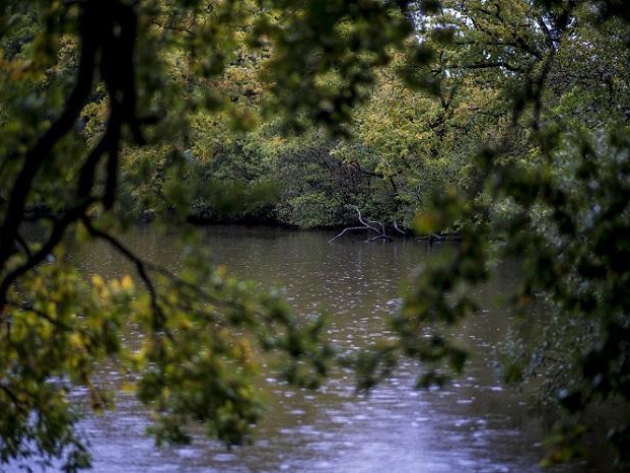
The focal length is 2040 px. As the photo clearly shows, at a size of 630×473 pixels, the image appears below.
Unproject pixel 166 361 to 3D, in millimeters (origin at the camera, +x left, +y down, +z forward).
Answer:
(897, 759, 12360)

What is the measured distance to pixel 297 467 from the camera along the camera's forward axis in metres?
23.1

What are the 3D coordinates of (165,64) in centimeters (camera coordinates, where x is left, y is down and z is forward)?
(99, -114, 1354)

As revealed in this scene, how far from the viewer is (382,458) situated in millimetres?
24249

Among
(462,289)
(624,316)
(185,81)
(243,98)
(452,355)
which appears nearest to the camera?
(452,355)

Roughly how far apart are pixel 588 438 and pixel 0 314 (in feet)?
47.3

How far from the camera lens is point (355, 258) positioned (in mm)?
75124

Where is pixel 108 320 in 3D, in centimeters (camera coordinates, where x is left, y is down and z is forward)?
(142, 57, 1399)

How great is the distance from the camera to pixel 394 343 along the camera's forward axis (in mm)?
9828

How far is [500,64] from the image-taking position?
54715mm

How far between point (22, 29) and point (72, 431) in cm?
655

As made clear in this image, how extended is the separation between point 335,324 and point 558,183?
71.2 ft

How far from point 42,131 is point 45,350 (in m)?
1.66

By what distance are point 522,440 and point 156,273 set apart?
13.2 metres

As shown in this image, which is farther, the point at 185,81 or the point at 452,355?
the point at 185,81

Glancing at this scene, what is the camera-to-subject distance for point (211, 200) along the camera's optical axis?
1056 cm

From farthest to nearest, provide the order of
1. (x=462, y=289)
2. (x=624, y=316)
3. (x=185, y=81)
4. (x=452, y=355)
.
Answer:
1. (x=462, y=289)
2. (x=185, y=81)
3. (x=624, y=316)
4. (x=452, y=355)

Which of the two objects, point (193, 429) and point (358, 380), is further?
point (193, 429)

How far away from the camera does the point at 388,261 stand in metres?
72.1

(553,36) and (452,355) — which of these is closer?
(452,355)

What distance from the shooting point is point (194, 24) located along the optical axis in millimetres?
16251

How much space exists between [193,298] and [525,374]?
11.7 m

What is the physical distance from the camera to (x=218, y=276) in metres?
12.5
